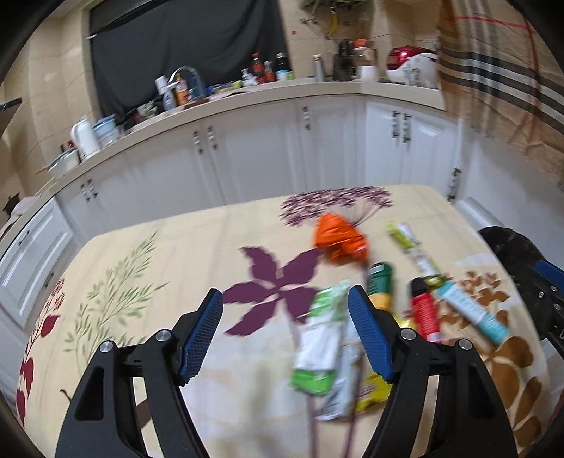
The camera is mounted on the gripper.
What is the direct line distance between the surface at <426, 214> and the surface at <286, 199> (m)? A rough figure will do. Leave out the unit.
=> 0.21
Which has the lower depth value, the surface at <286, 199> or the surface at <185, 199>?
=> surface at <286, 199>
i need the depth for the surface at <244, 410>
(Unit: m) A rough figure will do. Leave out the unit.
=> 0.12
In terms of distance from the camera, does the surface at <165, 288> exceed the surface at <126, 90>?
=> nope
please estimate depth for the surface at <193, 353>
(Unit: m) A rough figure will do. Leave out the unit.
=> 0.07
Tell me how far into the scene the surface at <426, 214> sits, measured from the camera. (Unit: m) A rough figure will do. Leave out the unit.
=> 0.25
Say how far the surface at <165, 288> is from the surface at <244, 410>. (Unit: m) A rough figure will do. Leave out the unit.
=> 0.17
